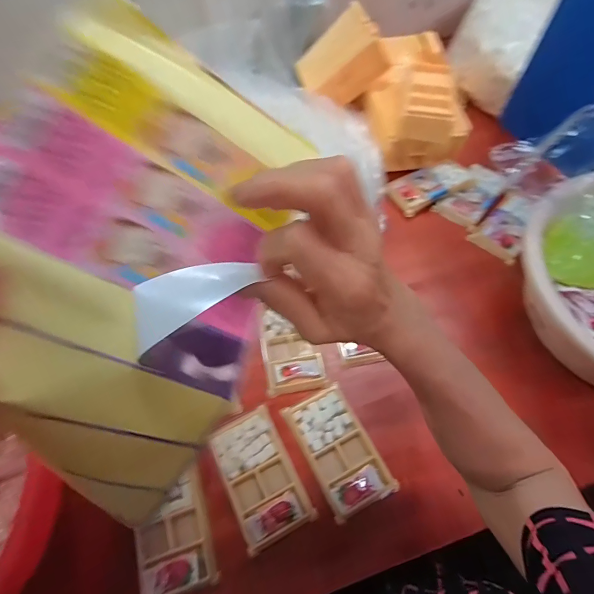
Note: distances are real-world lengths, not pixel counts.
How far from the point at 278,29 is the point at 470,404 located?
0.764 metres

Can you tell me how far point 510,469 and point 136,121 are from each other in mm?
360

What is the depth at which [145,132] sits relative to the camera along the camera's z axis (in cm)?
23.5

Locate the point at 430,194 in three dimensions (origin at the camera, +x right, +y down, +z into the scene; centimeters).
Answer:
(22.0, -16.8, 62.1)

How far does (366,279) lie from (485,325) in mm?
439

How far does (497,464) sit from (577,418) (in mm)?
251

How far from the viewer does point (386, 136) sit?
0.615 metres

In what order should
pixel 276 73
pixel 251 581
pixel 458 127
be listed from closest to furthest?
pixel 251 581
pixel 458 127
pixel 276 73

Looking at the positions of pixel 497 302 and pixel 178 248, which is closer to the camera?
pixel 178 248

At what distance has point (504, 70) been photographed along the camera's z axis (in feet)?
2.224

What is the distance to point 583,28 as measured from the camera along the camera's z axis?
533mm

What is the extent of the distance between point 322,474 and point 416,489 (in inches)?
4.16

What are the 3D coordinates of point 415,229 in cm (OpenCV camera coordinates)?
(19.4, -11.0, 61.8)

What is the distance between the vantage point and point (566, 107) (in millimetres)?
597

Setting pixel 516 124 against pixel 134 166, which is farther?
pixel 516 124

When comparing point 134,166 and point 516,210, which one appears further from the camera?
point 516,210

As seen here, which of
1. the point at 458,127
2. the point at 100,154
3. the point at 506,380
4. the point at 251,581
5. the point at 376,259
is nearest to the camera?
the point at 376,259

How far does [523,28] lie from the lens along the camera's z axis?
713 millimetres

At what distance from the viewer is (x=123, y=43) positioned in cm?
22.7

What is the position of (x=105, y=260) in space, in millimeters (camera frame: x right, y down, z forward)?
(-110, -21, 217)

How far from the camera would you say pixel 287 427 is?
452mm

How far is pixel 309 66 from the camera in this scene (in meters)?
0.677

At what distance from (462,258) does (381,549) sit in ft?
1.361
